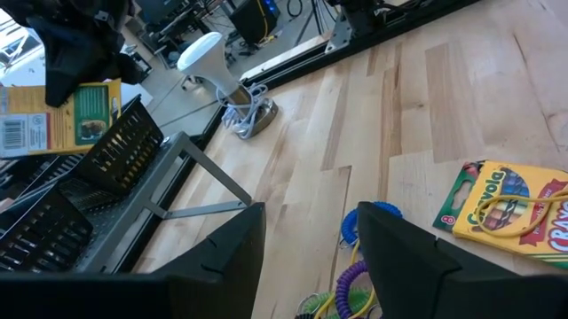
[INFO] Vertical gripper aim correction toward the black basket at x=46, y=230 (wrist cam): Down.
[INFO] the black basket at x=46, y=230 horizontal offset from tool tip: 20.3 cm to the left.
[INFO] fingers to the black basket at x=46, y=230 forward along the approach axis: 9.8 cm.
